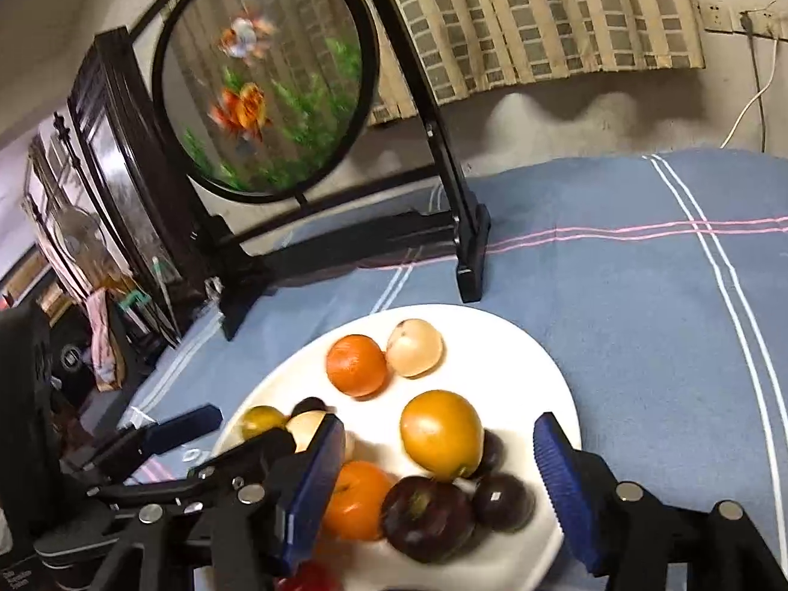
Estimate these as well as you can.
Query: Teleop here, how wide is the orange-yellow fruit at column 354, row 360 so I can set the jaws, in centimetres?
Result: approx. 4.4 cm
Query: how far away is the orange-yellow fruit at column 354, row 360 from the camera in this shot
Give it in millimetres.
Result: approx. 252 mm
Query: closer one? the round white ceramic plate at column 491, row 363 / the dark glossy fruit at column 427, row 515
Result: the dark glossy fruit
